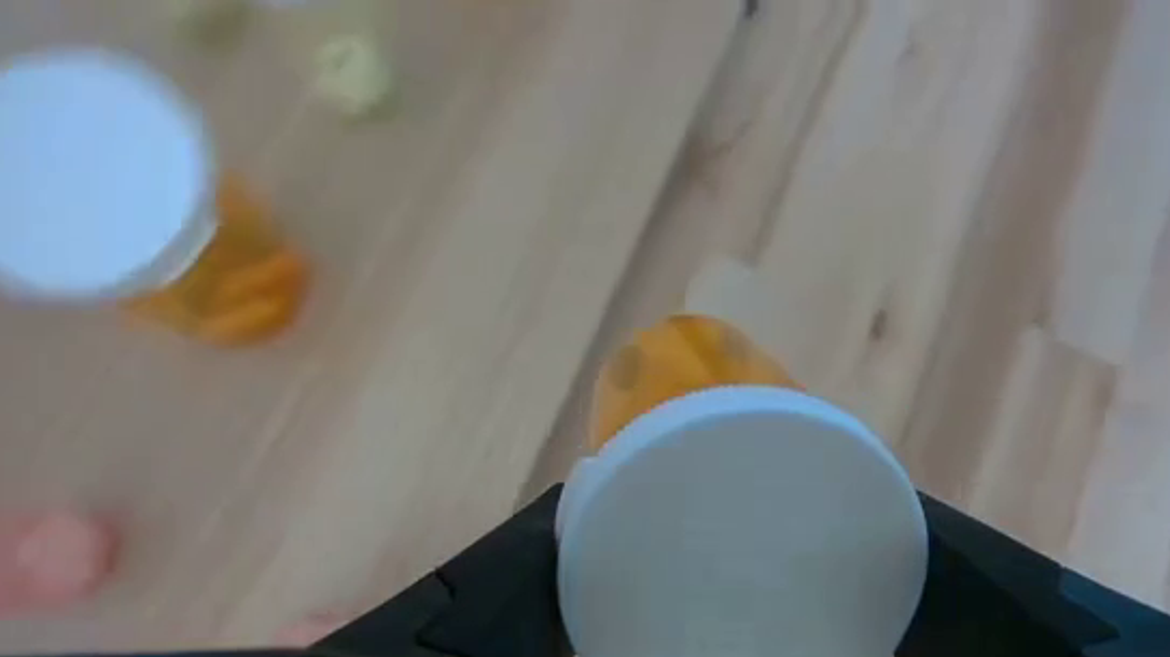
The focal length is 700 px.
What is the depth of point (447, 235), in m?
0.202
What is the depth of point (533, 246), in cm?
20.6
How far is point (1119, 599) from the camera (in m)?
0.067
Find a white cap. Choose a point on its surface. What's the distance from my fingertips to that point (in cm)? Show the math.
Where the fingertips would meet: pixel (722, 517), depth ≈ 11.0 cm
White cap: pixel (744, 537), depth ≈ 8.2 cm
Ahead = object depth - fingertip depth = 8.2 - 11.0 = -2.8 cm
Right of the fingertips ≈ 0.0 cm
Down from the fingertips ≈ -0.2 cm
Straight-line distance = sqrt(ahead^2 + right^2 + down^2) = sqrt((-2.8)^2 + 0.0^2 + (-0.2)^2) = 2.8 cm
